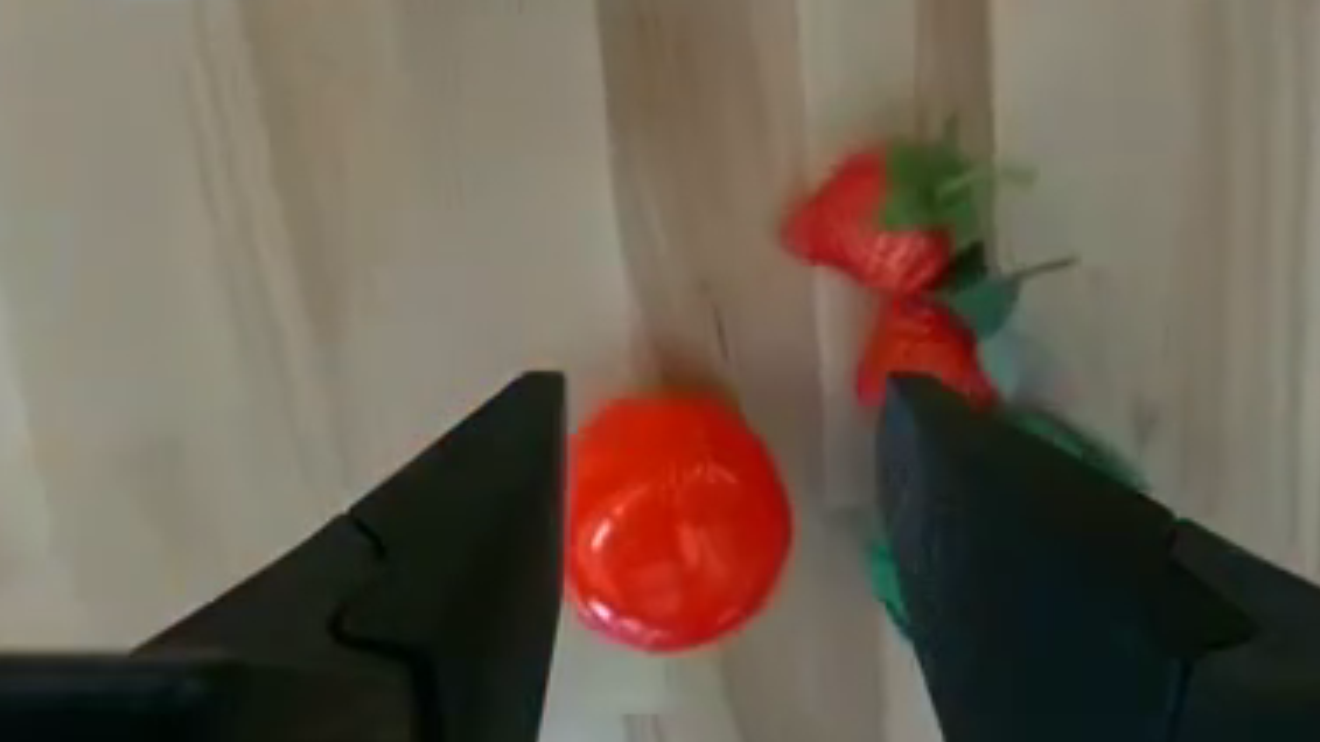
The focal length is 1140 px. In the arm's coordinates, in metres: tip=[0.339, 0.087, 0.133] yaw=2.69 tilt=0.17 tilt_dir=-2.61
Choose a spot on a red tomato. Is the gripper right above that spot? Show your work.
Red tomato: pixel (677, 523)
Going straight down, the gripper lands at: (628, 185)
Offset right in the picture ≈ 0.007 m
Offset up in the picture ≈ -0.065 m
Picture right, in the arm's axes = (cos(yaw), sin(yaw)) = (cos(2.69), sin(2.69)) = (-0.900, 0.436)
Picture up, in the arm's axes = (-sin(yaw), cos(yaw)) = (-0.436, -0.900)
Move = offset right · picture right + offset up · picture up = 0.007 · (-0.900, 0.436) + (-0.065) · (-0.436, -0.900) = (0.022, 0.062) m
Goal = tip + move = (0.339, 0.087) + (0.022, 0.062) = (0.361, 0.149) m
Distance to move = √(0.022² + 0.062²) = 0.066 m
Lined up (within 0.02 m)? 0.066 ≥ 0.02, so no
